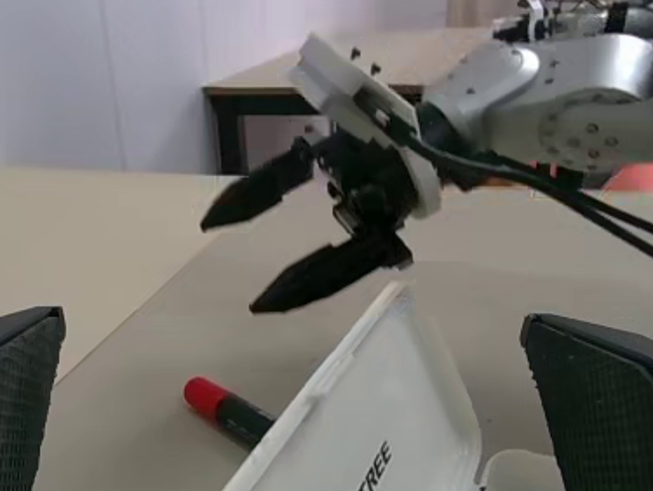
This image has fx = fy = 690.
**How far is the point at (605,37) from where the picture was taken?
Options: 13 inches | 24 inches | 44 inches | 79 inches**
13 inches

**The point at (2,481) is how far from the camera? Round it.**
3 inches

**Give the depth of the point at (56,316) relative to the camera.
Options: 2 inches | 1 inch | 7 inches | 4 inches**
4 inches

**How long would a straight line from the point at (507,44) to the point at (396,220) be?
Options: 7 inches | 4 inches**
4 inches

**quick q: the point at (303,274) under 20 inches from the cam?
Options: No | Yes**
Yes

